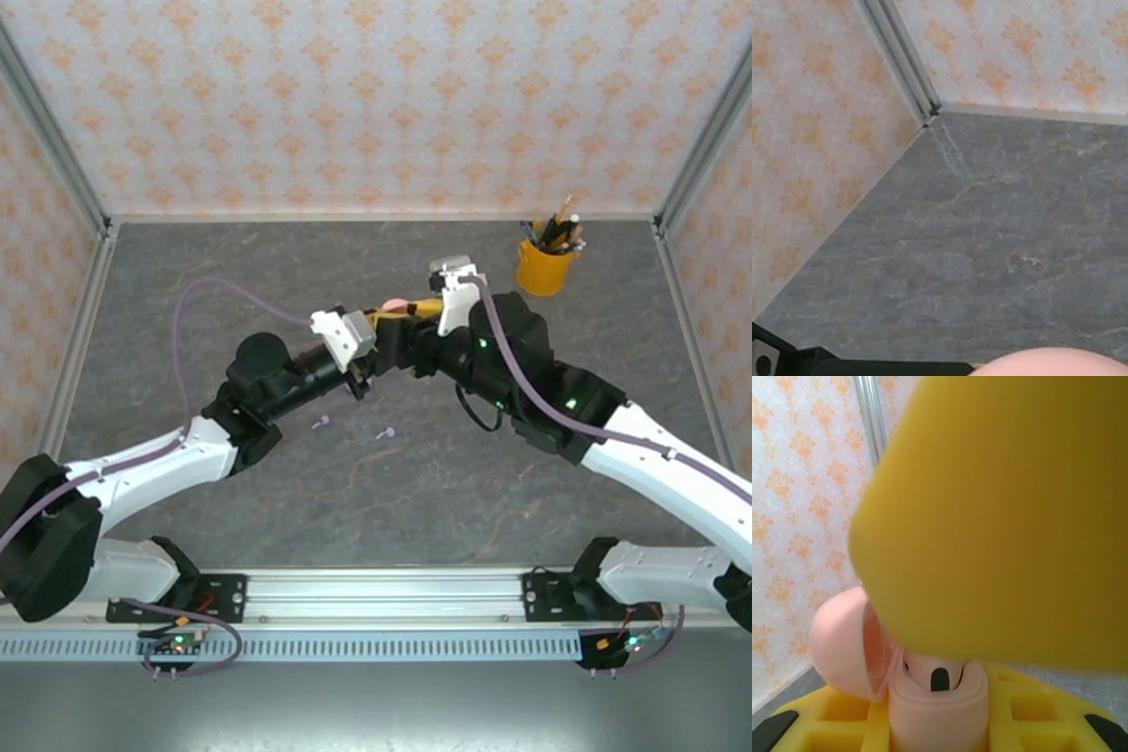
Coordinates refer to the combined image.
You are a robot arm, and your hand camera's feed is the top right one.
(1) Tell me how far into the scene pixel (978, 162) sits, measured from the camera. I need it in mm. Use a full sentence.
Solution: The z-distance from the camera to pixel (978, 162) is 739 millimetres.
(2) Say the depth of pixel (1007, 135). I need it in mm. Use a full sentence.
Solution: The camera sees pixel (1007, 135) at a depth of 762 millimetres.
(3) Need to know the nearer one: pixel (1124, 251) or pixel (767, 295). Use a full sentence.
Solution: In this photo, of pixel (1124, 251) and pixel (767, 295), the one closer to the camera is pixel (1124, 251).
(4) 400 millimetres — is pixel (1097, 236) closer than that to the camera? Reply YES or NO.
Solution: NO
